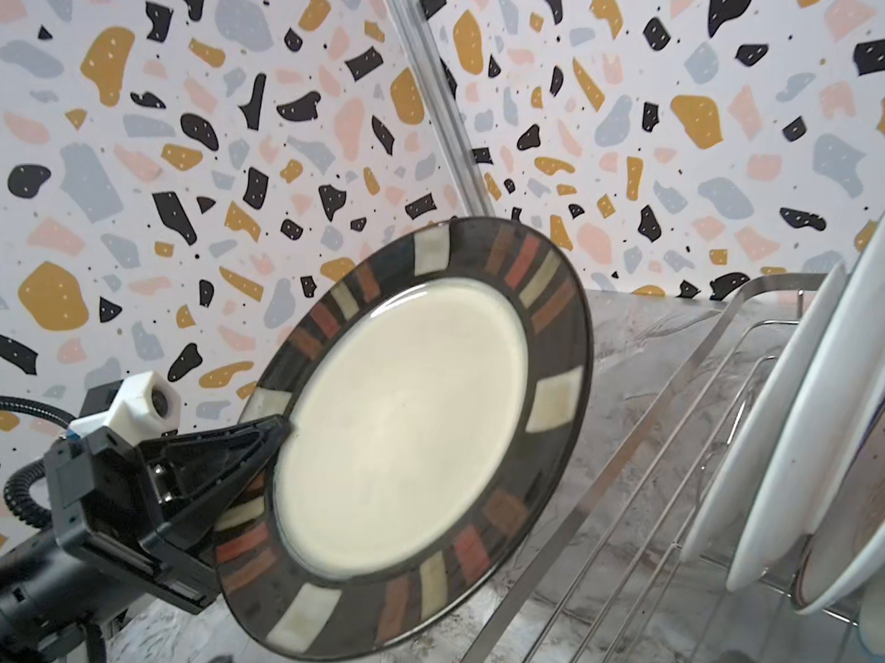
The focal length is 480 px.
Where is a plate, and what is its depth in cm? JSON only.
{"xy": [428, 373], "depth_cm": 25.4}
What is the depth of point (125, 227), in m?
0.543
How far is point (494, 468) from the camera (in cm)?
19.6
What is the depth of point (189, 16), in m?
0.540
